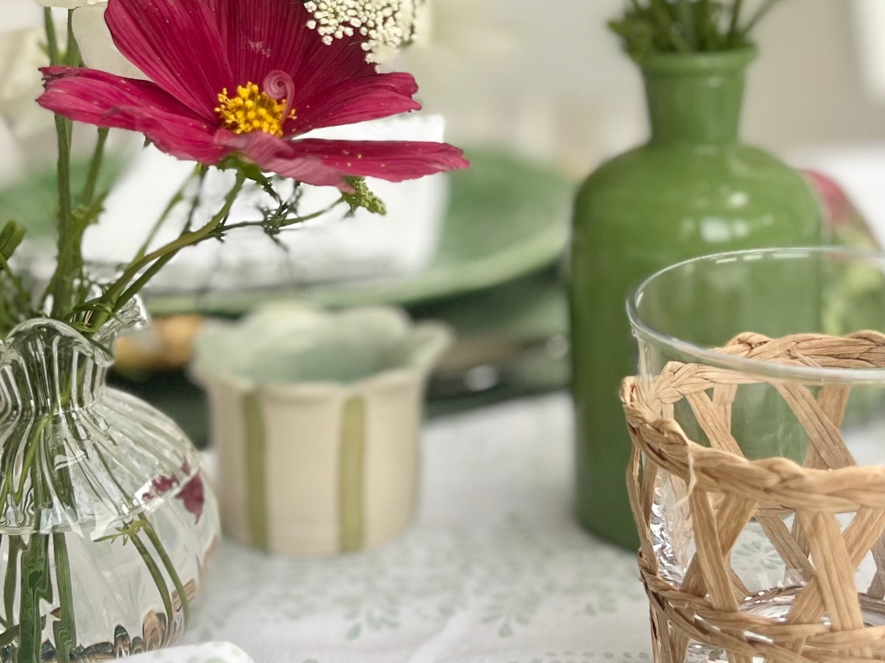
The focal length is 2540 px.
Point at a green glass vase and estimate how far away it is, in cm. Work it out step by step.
Position in the image: (657, 234)
Edge pixels: (579, 519), (739, 49)
Apparent size = √((739 - 579)² + (519 - 49)²) = 496 px
Real size ≈ 12.9 cm
Depth = focal length · real size / apparent size = 2540 · 12.9 / 496 = 66.1 cm
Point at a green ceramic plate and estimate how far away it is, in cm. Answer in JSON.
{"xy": [467, 252], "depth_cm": 84.9}
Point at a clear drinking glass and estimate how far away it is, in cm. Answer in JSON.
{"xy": [867, 438], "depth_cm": 57.8}
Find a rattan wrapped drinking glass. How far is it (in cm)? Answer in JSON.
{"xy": [830, 532], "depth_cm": 52.1}
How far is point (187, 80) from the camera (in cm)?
54.2
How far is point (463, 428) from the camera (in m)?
0.769
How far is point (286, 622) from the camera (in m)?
0.637
